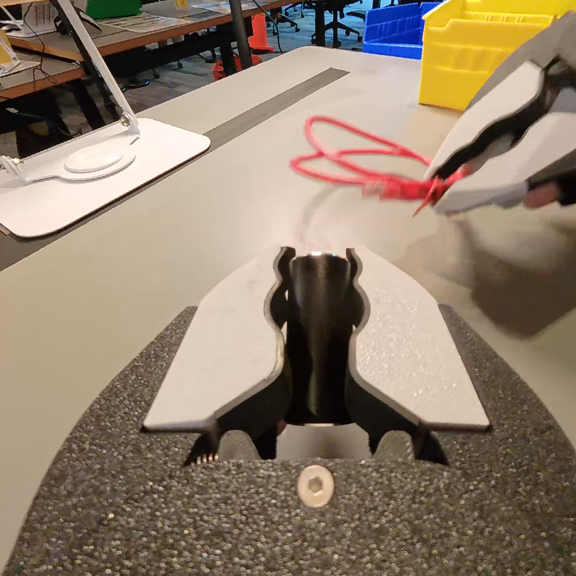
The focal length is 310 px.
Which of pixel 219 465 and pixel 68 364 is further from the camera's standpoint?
pixel 68 364

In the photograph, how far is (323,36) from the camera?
8.967 ft

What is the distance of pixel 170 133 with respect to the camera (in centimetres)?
42.1

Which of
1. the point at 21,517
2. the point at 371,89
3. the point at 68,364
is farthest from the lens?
the point at 371,89

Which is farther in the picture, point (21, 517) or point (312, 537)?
point (21, 517)

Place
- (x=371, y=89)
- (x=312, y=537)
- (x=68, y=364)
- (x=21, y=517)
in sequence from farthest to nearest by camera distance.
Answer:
(x=371, y=89)
(x=68, y=364)
(x=21, y=517)
(x=312, y=537)

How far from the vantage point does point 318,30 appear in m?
2.705

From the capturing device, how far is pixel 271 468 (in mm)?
54

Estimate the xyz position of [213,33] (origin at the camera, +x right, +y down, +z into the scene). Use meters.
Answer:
(-0.412, -1.466, 1.769)

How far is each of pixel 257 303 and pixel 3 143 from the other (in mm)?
2959

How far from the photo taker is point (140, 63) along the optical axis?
4.904 ft

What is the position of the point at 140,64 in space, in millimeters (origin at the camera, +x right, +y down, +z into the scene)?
(-679, -1060, 1496)

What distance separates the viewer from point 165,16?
1664 mm

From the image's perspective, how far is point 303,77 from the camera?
543 millimetres

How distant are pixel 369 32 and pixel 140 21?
159.2 cm

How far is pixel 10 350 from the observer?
22.6cm

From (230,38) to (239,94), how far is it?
1.788 m

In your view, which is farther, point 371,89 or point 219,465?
point 371,89

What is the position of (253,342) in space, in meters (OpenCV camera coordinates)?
(-0.008, 0.014, 0.083)

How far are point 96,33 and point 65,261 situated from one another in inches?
70.73

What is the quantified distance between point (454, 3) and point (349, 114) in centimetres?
24.5

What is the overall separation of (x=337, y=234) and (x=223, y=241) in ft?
0.329

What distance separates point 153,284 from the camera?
0.826 feet
